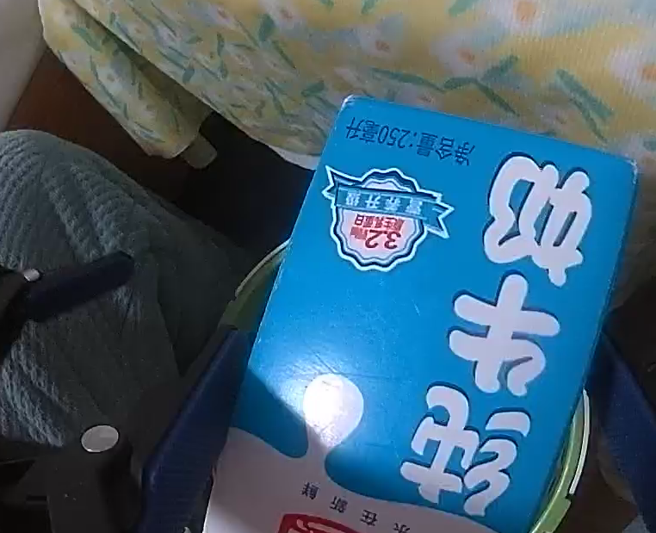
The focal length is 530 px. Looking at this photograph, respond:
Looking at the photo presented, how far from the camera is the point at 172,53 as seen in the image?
0.991 ft

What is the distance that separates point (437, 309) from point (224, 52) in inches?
8.51

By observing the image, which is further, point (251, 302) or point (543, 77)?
point (251, 302)

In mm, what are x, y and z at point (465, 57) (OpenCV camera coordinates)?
(39, -61, 143)

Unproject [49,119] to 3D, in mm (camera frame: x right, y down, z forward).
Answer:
(-224, -106, 366)

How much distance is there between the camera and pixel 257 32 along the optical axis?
0.208 metres

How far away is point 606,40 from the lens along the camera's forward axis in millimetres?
108

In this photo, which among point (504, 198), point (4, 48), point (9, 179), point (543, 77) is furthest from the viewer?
point (4, 48)

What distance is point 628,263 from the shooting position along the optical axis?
19.2 cm

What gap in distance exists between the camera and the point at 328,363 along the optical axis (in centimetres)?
9.9

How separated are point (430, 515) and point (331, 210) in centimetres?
6.1

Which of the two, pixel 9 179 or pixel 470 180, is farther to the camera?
pixel 9 179

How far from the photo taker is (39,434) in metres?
0.246

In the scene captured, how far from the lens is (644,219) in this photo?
15.6 cm

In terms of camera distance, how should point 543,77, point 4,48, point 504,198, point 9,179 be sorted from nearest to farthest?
point 504,198
point 543,77
point 9,179
point 4,48

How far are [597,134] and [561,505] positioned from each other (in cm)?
22.3

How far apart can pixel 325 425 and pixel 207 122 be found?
396 mm

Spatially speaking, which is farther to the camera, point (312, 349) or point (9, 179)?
point (9, 179)

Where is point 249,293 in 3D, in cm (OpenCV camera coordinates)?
(-5.7, 2.0, 38.2)

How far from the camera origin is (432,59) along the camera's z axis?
0.507 feet

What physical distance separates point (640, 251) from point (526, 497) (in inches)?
5.45

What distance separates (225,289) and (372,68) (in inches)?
10.27

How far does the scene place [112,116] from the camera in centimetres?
40.4
